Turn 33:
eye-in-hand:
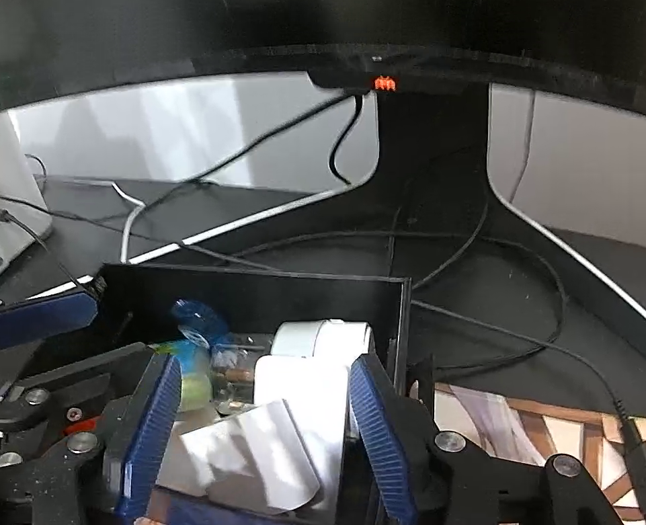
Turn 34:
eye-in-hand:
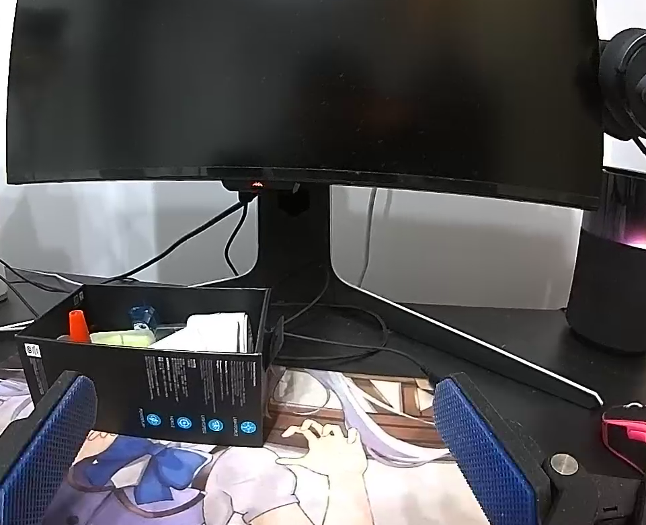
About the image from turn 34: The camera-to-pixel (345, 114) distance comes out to 315 millimetres.
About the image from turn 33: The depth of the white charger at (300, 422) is 156 millimetres.
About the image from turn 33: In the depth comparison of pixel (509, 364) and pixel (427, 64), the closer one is pixel (427, 64).
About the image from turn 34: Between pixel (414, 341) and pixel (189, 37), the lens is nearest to pixel (189, 37).
